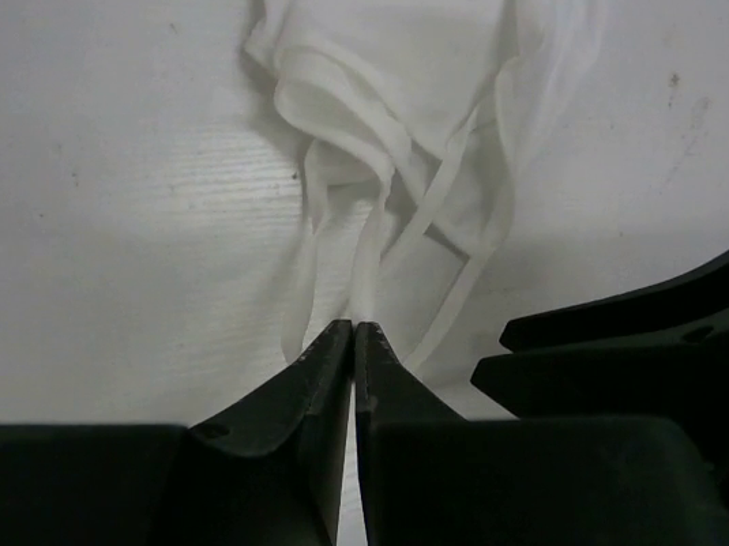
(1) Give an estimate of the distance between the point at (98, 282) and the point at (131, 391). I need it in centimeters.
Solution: About 4.1 cm, straight-line.
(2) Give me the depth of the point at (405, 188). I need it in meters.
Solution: Somewhere near 0.243 m.
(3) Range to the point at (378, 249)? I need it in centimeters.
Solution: Its depth is about 23.5 cm.
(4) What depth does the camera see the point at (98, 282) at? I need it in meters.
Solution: 0.188 m, roughly.
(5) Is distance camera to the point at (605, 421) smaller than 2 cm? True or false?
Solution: false
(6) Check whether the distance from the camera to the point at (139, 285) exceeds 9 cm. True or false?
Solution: true
